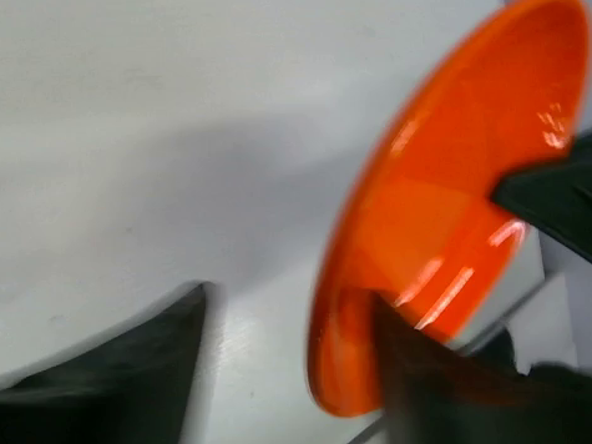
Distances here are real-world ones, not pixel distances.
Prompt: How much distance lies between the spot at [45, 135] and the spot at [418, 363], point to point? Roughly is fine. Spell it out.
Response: thirty-two centimetres

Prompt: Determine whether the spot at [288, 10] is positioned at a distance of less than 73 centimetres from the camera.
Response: yes

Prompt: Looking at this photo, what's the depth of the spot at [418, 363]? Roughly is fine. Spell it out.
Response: nine centimetres

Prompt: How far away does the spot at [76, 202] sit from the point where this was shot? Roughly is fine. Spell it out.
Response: thirty-four centimetres

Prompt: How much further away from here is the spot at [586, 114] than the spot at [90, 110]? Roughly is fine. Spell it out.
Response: thirty-four centimetres

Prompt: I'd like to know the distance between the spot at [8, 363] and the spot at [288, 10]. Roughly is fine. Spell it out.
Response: thirty-seven centimetres

